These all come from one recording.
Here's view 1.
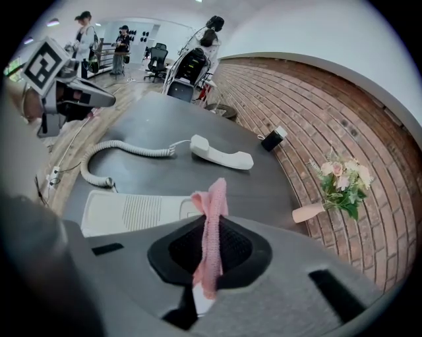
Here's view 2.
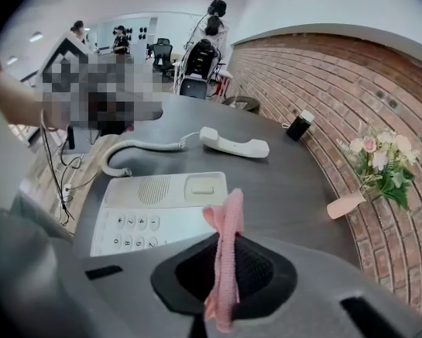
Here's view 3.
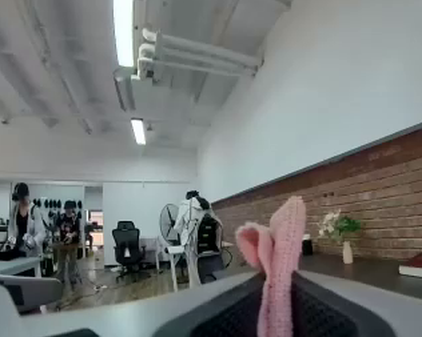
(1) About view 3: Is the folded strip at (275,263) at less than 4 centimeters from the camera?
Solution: no
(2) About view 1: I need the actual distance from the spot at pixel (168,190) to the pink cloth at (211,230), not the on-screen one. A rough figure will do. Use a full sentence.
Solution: The straight-line distance between the spot at pixel (168,190) and the pink cloth at (211,230) is 12 centimeters.
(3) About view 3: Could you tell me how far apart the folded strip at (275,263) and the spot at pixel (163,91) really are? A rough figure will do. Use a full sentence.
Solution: In the real scene, the folded strip at (275,263) and the spot at pixel (163,91) are separated by 291 centimeters, point to point.
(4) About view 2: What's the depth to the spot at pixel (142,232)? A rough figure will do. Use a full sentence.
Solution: The range from the camera to the spot at pixel (142,232) is 13 centimeters.
